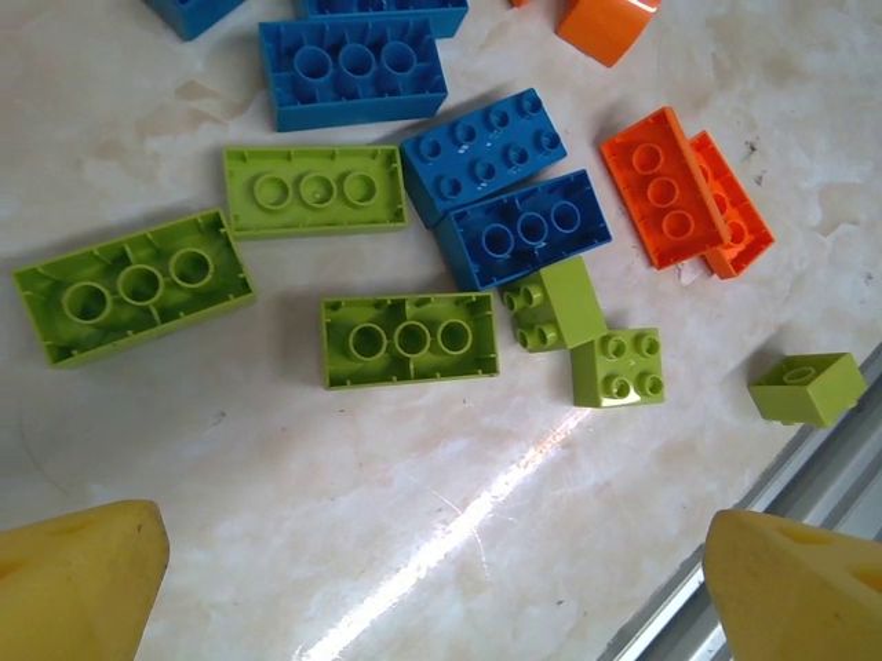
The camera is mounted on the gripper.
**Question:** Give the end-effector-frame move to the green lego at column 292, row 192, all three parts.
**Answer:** Move 5.3 cm left, 3.2 cm up and 13.2 cm forward.

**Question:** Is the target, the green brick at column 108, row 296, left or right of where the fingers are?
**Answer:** That's left.

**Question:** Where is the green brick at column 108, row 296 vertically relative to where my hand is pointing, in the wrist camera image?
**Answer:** Roughly 1.0 cm up.

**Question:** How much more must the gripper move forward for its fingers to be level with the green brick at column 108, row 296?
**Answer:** 8.4 cm ahead.

